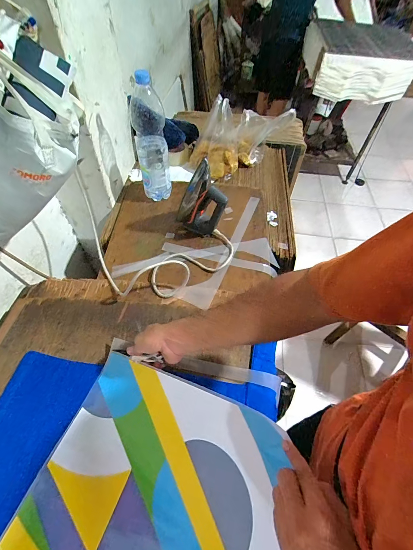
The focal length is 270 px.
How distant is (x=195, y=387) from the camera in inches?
17.89

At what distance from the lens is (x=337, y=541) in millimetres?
263

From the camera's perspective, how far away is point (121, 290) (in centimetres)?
69.0

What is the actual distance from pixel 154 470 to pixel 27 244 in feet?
2.073

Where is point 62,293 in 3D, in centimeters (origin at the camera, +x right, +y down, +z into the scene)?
(-35.7, 4.7, 67.8)

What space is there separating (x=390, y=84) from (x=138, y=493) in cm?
213.7

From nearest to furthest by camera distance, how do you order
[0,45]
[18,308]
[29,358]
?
[0,45] < [29,358] < [18,308]

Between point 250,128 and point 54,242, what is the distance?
760mm

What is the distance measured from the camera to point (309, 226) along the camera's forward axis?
2.008m

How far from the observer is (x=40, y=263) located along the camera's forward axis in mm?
799

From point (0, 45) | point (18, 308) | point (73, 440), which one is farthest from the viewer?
point (18, 308)

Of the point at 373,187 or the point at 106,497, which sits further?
the point at 373,187

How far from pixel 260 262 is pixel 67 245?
67.1 centimetres

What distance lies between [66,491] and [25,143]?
536 mm

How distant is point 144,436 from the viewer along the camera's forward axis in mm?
486

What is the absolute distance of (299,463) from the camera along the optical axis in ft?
1.100

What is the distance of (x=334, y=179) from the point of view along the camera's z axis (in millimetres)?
2333

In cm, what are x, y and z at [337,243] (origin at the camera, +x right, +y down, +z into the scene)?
(91.3, -22.0, 190.1)

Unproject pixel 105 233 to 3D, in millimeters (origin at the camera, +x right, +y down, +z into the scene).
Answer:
(-297, -121, 802)

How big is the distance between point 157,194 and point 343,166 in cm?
197.8

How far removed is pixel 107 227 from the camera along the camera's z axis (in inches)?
32.38

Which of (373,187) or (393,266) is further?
(373,187)

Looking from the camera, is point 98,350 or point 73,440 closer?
point 73,440
